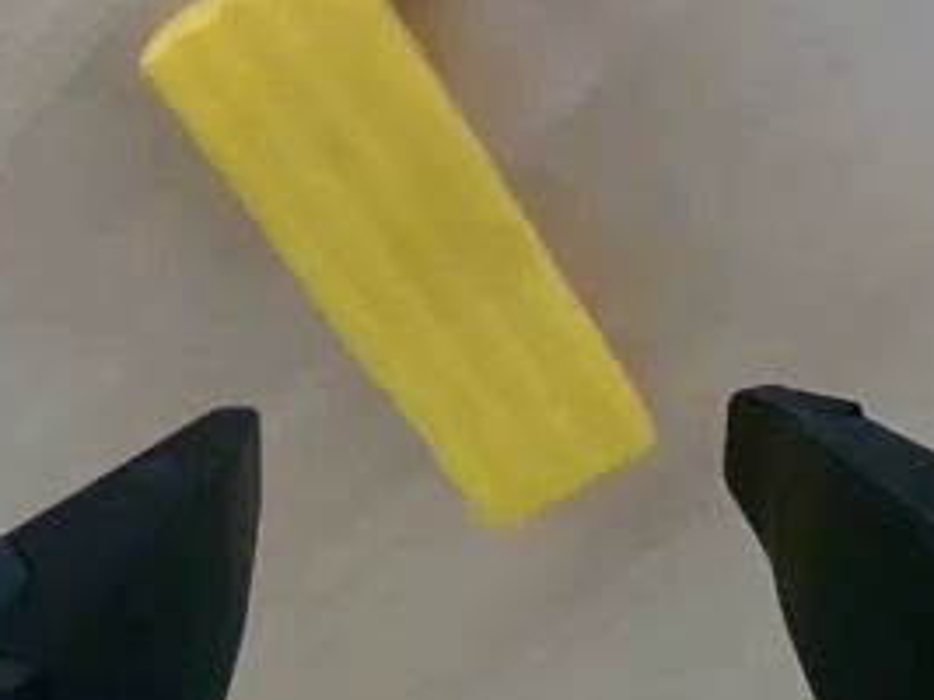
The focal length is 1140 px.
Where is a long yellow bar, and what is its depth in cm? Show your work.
Pixel: (292, 75)
Edges: (314, 296), (497, 173)
Size in the image = sqrt((497 - 314)^2 + (296 - 173)^2) = 220 px
Real size: about 2.4 cm
Depth = focal length * real size / size in the image = 1140 * 2.4 / 220 = 12.4 cm
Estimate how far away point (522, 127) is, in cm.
13.6
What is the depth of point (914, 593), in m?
0.075
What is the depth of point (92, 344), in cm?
14.4
